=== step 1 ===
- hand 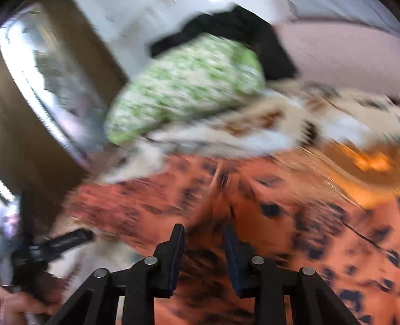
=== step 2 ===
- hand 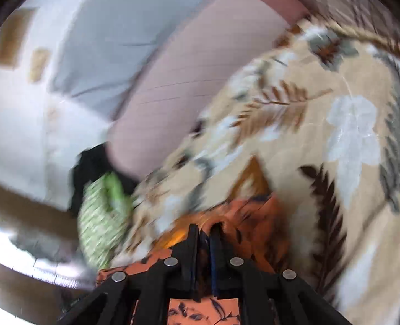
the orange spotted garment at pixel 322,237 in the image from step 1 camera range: 10.8 cm.
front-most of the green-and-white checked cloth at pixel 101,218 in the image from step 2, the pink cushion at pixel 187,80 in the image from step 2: The pink cushion.
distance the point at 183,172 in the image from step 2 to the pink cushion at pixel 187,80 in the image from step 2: 21.1 cm.
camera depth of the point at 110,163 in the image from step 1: 52.5 cm.
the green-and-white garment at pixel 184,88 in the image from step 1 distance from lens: 35.0 cm.
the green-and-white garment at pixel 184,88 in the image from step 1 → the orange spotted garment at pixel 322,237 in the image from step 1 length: 35.9 cm.
